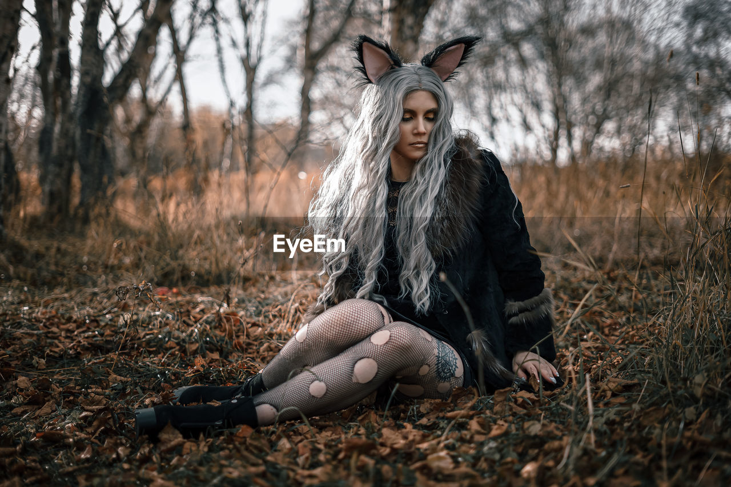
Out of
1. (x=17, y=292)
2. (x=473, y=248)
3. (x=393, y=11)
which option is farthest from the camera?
(x=393, y=11)

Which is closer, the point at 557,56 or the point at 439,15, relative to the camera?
the point at 557,56

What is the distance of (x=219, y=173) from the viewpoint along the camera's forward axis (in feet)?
12.6

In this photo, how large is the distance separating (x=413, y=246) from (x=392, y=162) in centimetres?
41

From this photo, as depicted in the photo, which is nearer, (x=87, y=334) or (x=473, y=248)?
(x=473, y=248)

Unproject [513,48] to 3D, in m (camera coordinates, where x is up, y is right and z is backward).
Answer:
(2.80, 2.12, -6.79)

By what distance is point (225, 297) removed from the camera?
2.85 m

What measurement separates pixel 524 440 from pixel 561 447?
0.10 m

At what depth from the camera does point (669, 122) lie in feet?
17.1

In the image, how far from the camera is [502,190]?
196 cm

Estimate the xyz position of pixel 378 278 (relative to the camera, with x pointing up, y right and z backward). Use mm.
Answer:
(-152, 56, -2061)

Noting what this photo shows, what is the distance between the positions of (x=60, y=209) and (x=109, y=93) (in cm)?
132

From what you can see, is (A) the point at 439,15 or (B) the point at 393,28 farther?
(A) the point at 439,15

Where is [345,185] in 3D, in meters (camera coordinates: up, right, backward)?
(0.26, -0.09, -2.16)

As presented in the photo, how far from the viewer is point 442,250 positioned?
1.93 m

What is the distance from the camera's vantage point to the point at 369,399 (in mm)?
1869

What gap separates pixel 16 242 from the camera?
12.7 ft

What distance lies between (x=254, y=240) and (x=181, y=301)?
0.96 m

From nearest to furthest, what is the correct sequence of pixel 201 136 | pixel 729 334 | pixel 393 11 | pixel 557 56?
pixel 729 334 → pixel 393 11 → pixel 557 56 → pixel 201 136

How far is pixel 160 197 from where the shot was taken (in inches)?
159

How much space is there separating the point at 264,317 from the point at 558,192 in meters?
3.39

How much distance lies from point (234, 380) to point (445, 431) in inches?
45.8

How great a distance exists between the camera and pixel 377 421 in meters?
1.71
